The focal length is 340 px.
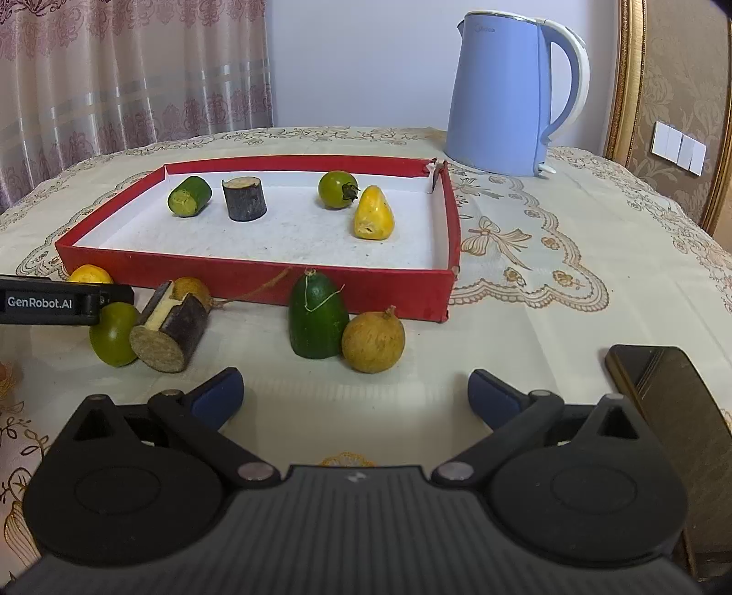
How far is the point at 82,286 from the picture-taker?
5.00 inches

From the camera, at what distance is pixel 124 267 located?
197 mm

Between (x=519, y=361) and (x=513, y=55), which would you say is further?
(x=513, y=55)

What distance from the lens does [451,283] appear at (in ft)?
0.56

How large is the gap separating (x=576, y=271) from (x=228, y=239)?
27.9 cm

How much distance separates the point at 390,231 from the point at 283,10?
1294 mm

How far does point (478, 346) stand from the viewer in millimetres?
173

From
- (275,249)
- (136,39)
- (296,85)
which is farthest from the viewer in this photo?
(296,85)

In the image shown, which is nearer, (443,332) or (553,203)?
(443,332)

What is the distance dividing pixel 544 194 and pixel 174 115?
110.3 centimetres

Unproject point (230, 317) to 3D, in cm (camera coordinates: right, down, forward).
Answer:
(-7.3, 1.6, 19.1)

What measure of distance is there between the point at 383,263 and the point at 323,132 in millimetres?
435

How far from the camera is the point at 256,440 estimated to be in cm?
13.0

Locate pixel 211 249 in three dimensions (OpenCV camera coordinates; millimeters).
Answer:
(-112, -31, 247)

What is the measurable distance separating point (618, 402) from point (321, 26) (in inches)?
53.35

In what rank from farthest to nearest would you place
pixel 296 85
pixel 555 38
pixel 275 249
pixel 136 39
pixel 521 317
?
pixel 296 85, pixel 136 39, pixel 555 38, pixel 275 249, pixel 521 317

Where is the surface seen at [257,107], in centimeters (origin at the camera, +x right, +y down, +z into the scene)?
(-40.6, -75.5, 123.1)

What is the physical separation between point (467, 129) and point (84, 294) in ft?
1.50

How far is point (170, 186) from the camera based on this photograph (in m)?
0.35

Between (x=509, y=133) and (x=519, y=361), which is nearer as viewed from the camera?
(x=519, y=361)

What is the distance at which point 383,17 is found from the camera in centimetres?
88.1

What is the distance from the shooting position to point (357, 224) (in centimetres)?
25.0

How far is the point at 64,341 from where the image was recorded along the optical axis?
165 millimetres
